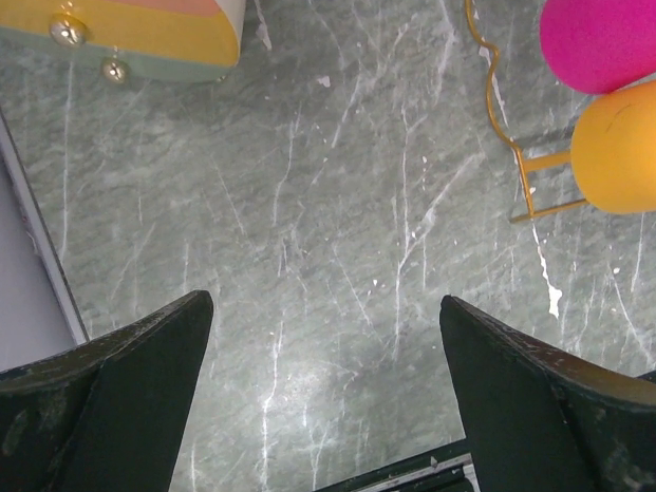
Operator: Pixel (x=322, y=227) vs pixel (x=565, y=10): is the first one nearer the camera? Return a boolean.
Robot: false
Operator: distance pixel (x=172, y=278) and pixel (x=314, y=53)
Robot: 28.1 centimeters
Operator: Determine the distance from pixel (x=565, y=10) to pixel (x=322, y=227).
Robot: 27.8 centimeters
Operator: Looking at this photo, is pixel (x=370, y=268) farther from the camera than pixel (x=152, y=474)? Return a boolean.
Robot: true
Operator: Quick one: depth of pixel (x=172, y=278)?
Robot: 44.1 centimeters
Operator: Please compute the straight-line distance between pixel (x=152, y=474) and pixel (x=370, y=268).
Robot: 36.9 centimeters
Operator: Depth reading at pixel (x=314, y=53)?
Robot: 43.5 centimeters
